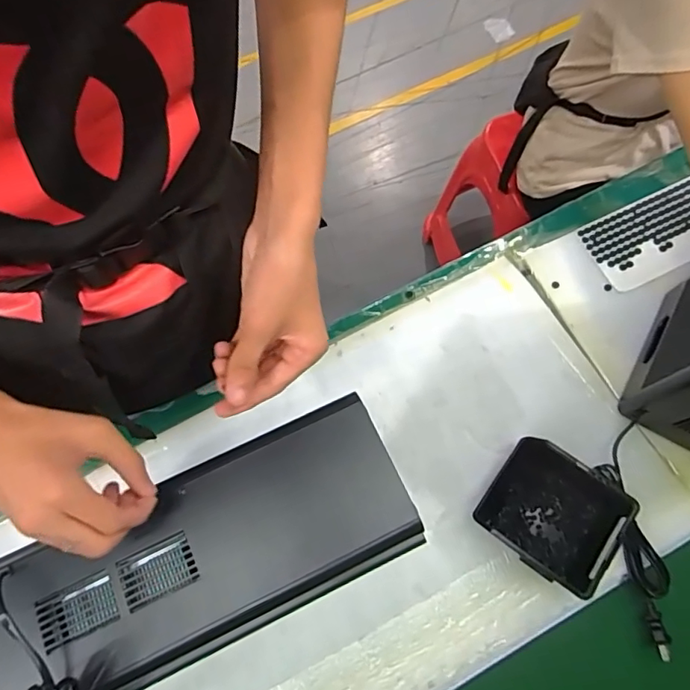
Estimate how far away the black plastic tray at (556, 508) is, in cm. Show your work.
Opposite edges: (496, 475), (617, 551)
True span ≈ 15.9 cm
Span in pixels = √((617 − 496)² + (551 − 475)²) = 143 px
Focal length ≈ 520 px
Distance from the camera = focal length × true span / span in pixels = 520 × 15.9 / 143 = 57.8 cm
